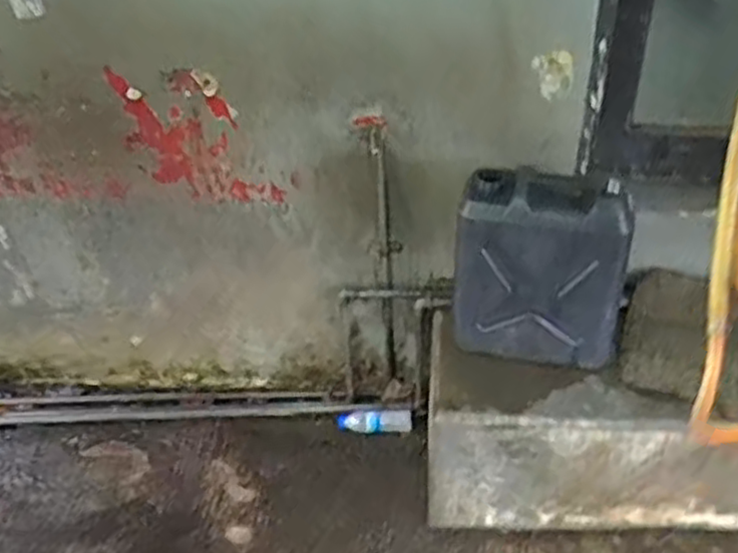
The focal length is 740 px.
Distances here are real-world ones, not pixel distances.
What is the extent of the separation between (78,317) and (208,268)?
373mm

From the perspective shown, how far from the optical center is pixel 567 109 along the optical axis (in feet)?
4.816

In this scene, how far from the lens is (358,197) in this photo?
1611 millimetres

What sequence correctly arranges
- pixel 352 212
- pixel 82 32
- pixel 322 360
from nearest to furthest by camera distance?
1. pixel 82 32
2. pixel 352 212
3. pixel 322 360

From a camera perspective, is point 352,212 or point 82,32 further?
point 352,212

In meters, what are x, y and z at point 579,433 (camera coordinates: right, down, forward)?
(0.413, 0.309, 1.450)

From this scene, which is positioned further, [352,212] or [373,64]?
[352,212]

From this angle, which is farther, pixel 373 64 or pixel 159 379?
pixel 159 379

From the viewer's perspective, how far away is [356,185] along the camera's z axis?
1.593 m

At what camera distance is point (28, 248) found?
5.707 ft

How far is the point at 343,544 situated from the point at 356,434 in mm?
294

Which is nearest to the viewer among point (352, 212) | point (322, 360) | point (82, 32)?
point (82, 32)

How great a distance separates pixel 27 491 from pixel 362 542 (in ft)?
2.676

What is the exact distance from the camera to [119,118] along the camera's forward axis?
1531 millimetres

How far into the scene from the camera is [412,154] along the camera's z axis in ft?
5.074

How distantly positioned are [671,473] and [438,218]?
0.719m

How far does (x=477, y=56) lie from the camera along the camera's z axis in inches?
55.96

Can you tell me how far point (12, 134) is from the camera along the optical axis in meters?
1.558

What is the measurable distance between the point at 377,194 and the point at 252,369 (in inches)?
24.49

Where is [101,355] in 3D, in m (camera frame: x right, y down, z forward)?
(-0.690, 0.203, 1.903)

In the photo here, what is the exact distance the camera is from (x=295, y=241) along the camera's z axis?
169.6 cm

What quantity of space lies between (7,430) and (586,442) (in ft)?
4.695

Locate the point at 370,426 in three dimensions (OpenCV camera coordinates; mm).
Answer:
(4, 375, 1843)
